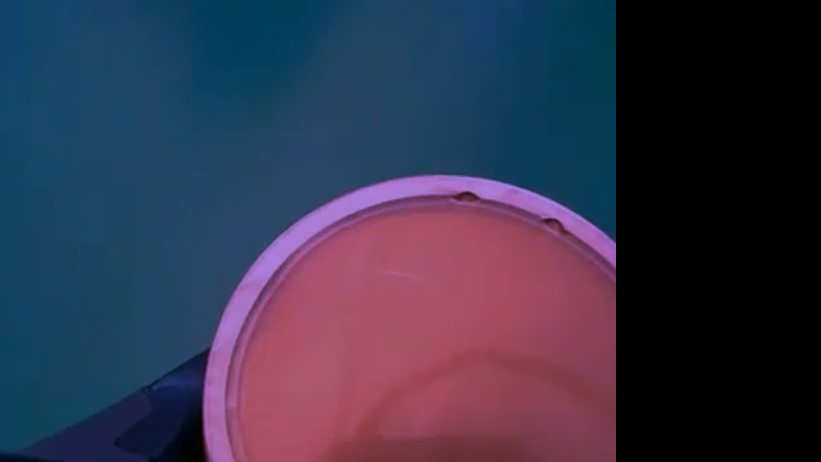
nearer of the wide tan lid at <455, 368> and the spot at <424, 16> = wide tan lid at <455, 368>
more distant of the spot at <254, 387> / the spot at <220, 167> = spot at <220, 167>
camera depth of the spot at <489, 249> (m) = 0.08
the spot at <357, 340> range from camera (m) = 0.08
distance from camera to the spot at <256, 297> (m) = 0.08
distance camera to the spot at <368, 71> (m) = 0.33
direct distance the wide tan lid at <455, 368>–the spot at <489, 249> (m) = 0.02
